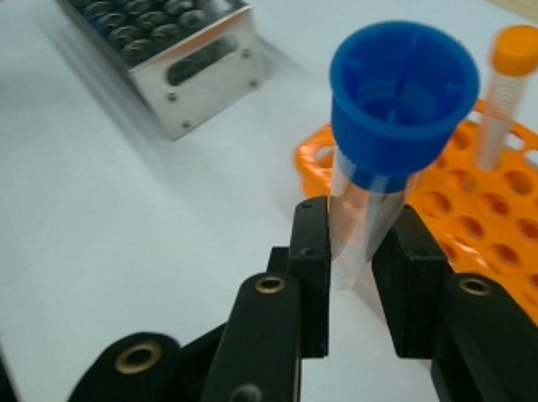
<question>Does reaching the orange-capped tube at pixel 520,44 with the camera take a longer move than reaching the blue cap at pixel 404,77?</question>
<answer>yes</answer>
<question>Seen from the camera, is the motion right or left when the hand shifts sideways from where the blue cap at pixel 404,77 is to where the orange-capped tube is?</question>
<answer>right</answer>
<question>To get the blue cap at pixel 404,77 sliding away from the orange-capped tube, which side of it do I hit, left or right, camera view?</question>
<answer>right</answer>
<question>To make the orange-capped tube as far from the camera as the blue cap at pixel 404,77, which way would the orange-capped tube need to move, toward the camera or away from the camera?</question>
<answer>toward the camera</answer>
